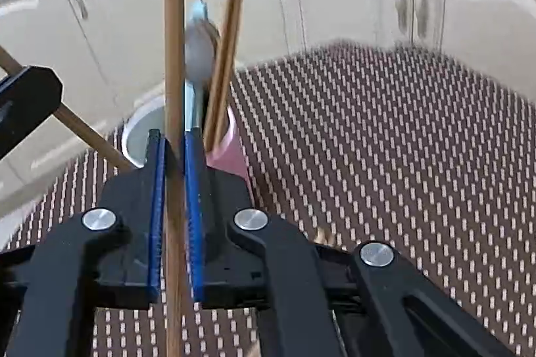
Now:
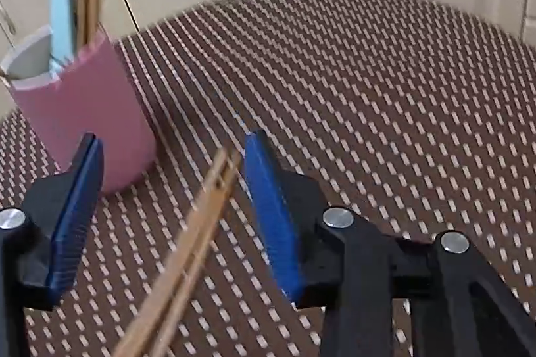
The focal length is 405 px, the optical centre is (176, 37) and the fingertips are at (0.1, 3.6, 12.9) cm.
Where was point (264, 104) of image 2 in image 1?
[332, 164]
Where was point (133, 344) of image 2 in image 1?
out of view
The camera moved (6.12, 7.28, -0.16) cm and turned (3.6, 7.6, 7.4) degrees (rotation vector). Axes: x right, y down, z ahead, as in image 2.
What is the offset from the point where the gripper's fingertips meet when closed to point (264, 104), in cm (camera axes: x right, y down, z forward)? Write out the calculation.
In image 1: (332, 164)
Lens distortion: too large to triangulate
Depth ≈ 31.8 cm
Right of the camera ≈ 7.1 cm
Down from the camera ≈ 5.4 cm
Offset = (right, down, depth) - fingertips = (7.1, 5.4, 31.8) - (0.1, 3.6, 12.9) = (7.0, 1.8, 18.9) cm
Is that point where the fingertips would close? no
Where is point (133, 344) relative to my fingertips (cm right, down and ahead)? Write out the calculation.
In image 1: out of view, so can't triangulate
Depth ≈ 17.4 cm
Right of the camera ≈ -2.4 cm
Down from the camera ≈ 16.8 cm
Offset = (right, down, depth) - fingertips = (-2.4, 16.8, 17.4) - (0.1, 3.6, 12.9) = (-2.5, 13.2, 4.5) cm
Is that point where the fingertips would close? no
